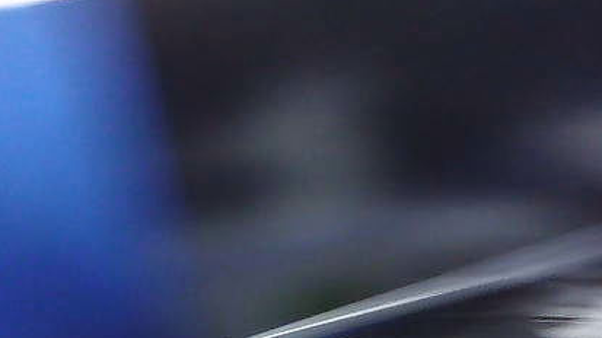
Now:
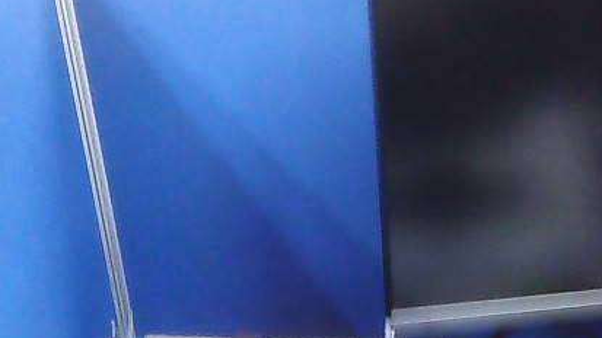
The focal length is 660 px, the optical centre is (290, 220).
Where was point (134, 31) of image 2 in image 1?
out of view
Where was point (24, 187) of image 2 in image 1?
out of view
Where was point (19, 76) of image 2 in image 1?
out of view
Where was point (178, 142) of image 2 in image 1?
out of view
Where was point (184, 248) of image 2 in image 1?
out of view
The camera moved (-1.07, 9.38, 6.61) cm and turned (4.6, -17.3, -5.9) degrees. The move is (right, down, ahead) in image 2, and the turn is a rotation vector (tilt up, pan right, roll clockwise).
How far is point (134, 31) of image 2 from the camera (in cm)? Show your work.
Match in image 1: out of view, so can't triangulate
Depth by eye ≈ 56.9 cm
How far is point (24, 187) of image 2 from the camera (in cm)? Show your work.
Match in image 1: out of view, so can't triangulate
Depth by eye ≈ 42.6 cm
